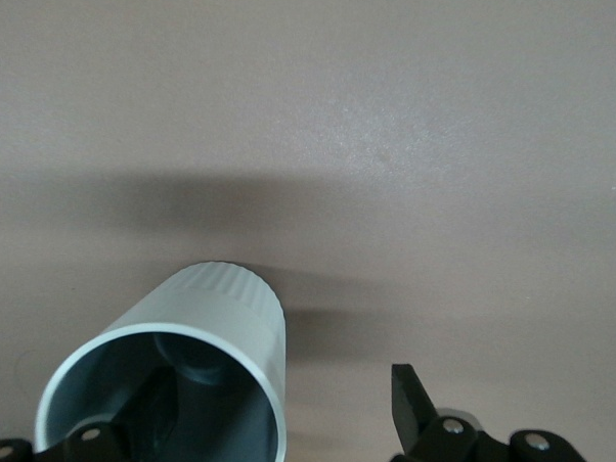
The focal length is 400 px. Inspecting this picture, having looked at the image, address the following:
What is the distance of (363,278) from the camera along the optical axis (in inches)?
8.56

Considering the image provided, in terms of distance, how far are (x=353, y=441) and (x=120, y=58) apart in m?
0.246

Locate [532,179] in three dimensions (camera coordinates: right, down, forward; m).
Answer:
(0.120, -0.028, 0.209)

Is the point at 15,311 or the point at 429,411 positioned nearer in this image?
the point at 429,411

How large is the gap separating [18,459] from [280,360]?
0.280ft

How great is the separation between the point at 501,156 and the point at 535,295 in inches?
3.21

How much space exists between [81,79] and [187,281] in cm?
11.6

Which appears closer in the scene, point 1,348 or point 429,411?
point 429,411

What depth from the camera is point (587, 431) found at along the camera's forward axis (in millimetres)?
237

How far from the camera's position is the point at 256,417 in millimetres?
186

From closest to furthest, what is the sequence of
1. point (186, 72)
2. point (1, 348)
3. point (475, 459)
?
point (475, 459), point (186, 72), point (1, 348)

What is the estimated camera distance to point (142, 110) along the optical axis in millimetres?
200

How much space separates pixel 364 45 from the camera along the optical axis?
196 mm

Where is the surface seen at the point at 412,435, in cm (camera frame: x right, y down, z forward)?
(3.2, 6.2, 11.8)

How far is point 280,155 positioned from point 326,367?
122mm

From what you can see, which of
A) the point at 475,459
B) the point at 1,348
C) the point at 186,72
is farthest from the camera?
the point at 1,348

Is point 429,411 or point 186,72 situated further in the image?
point 186,72

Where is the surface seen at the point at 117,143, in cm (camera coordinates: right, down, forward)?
(-9.8, -4.5, 20.2)

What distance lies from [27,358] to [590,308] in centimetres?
32.1

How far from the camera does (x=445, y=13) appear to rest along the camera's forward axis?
194mm

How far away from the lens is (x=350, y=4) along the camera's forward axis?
193 millimetres

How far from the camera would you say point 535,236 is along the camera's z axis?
0.706 feet

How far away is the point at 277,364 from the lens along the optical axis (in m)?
0.149
